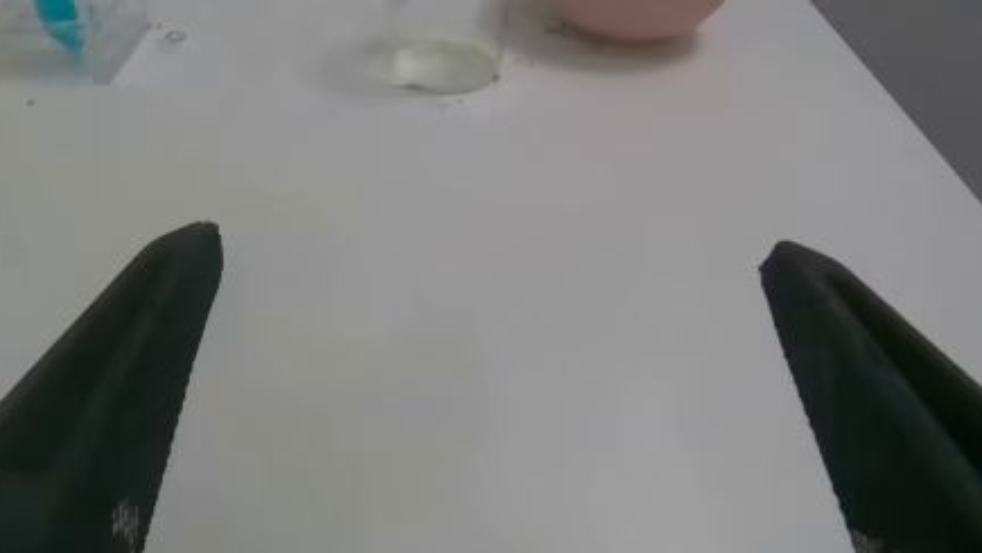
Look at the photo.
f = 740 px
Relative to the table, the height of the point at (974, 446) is 0.150 m.
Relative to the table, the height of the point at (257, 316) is 0.000 m.
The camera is 0.217 m above the table.
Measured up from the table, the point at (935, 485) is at 0.149 m.
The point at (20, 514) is 0.152 m above the table.
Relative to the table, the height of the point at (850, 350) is 0.147 m.
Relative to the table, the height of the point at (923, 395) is 0.149 m.
